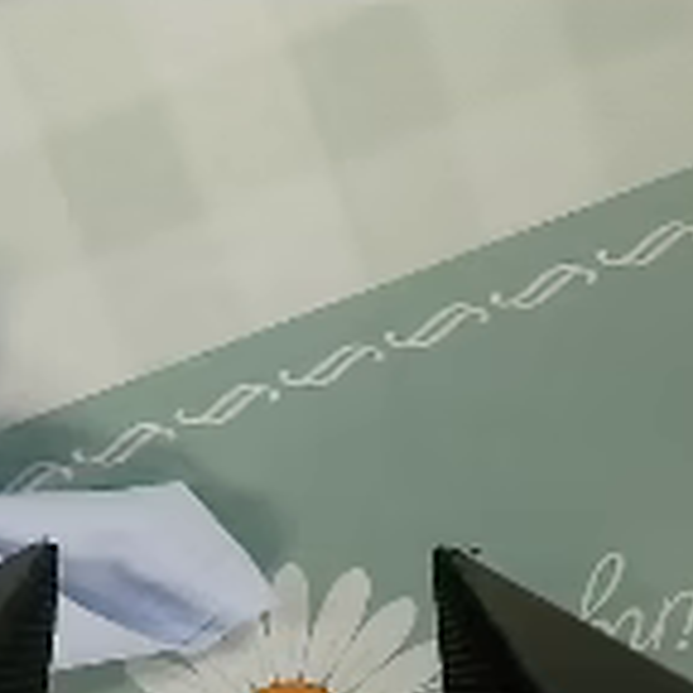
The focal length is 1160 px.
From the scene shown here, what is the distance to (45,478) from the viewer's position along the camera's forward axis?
14.21 inches

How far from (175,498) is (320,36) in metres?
0.148

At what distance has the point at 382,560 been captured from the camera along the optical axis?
375mm

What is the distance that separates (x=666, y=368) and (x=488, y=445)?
0.200ft

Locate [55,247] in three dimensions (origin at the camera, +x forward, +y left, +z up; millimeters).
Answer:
(350, 89, 30)

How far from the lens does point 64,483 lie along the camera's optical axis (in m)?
0.363

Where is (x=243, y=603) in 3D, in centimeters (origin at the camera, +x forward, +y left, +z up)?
(37.2, 3.4, -8.4)

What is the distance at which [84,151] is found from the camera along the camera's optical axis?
0.346 metres

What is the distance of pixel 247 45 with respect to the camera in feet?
1.136

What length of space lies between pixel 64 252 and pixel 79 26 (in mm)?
67

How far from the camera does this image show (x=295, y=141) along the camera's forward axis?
0.352 m

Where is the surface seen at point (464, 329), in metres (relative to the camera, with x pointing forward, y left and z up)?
(0.367, -0.037, 0.005)

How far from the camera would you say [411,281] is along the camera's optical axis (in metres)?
0.363

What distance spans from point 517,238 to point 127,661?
0.185 m

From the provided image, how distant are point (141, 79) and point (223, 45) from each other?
1.03 inches

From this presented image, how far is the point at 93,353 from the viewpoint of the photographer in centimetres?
35.6

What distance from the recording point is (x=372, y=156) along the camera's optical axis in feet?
1.166
